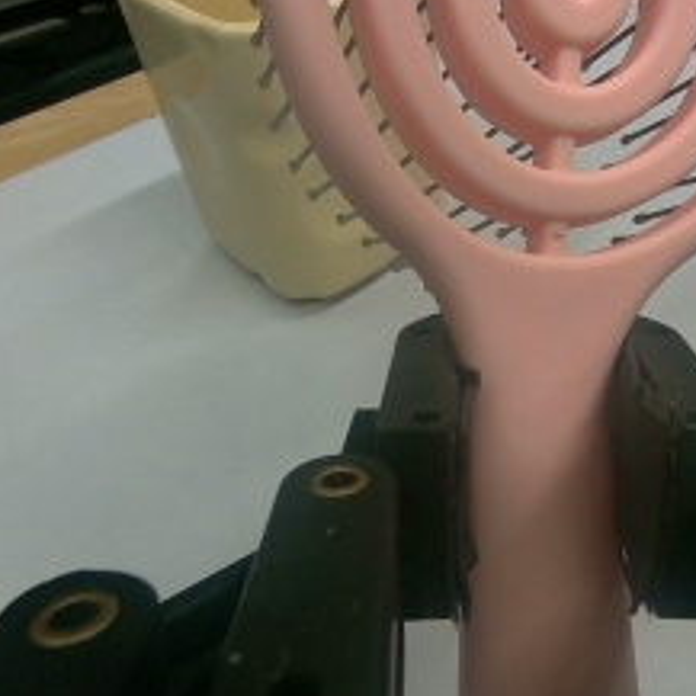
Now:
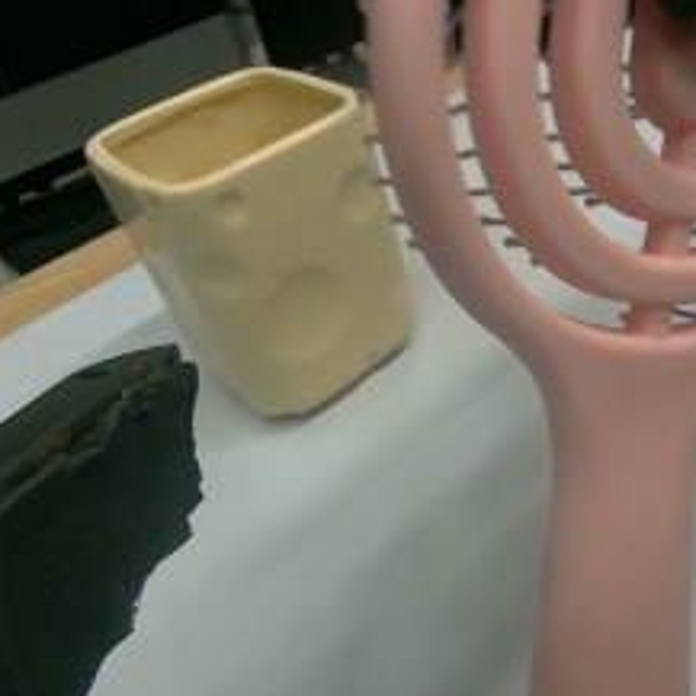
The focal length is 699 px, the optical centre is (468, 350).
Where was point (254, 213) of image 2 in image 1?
hidden
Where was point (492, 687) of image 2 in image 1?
hidden
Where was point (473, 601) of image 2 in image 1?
hidden
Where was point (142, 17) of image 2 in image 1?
out of view
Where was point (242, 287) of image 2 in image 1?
[287, 151]
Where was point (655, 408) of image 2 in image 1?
moved
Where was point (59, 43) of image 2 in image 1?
out of view
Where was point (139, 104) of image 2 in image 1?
out of view
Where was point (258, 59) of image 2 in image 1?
out of view
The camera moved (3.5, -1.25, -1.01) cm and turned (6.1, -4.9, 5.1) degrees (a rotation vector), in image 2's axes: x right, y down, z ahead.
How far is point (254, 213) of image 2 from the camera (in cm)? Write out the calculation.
Same point in image 1: hidden, so can't triangulate
Depth ≈ 22.5 cm
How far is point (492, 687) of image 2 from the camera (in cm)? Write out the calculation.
Same point in image 1: hidden, so can't triangulate
Depth ≈ 19.8 cm
